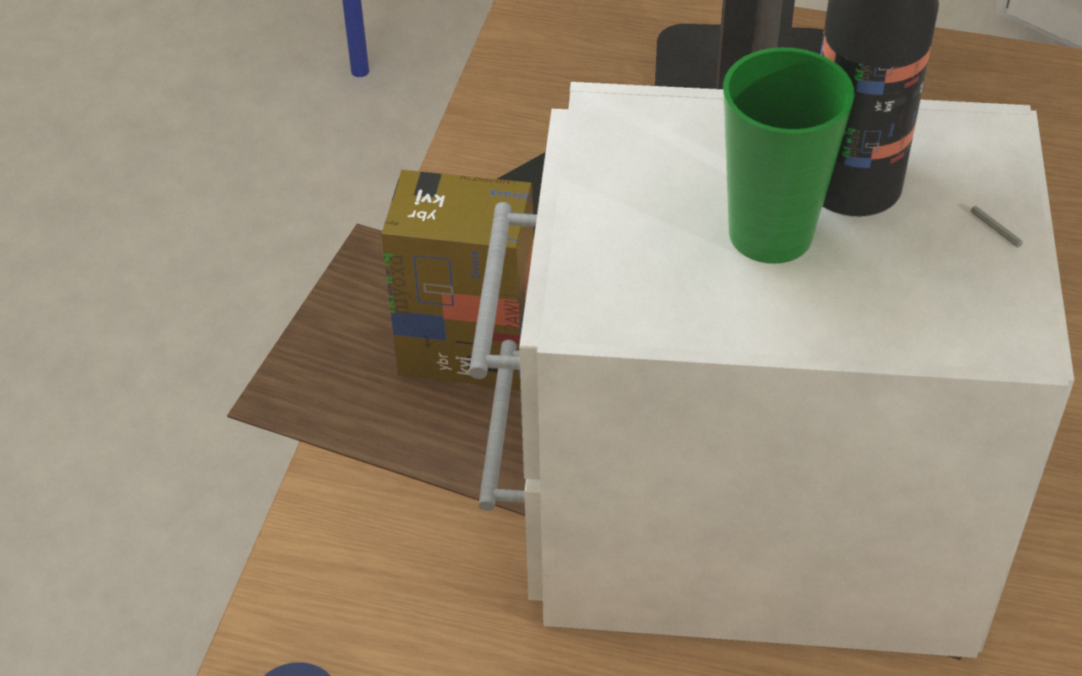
The surface at [967, 137] or the surface at [401, 358], which one's closer? the surface at [967, 137]
what depth is the cup at pixel [780, 159] at
(in inches) 36.8 in
Is the surface at [25, 264] or is the box at pixel [451, 271] the farther one from the camera? the surface at [25, 264]
Distance of the surface at [627, 606] from the lens in inches? 45.4 in
Measure how far the surface at [967, 137] and the cup at pixel [780, 159] are from each other. (in inches) 7.9 in
What depth does the camera see the surface at [713, 275] at in inches? 39.5 in
How far does the surface at [724, 615] lie from the point of view of this shot in inches? 45.3 in
Judging from the image, how far is the surface at [713, 275] from the box at pixel [451, 271] in inches? 11.0 in
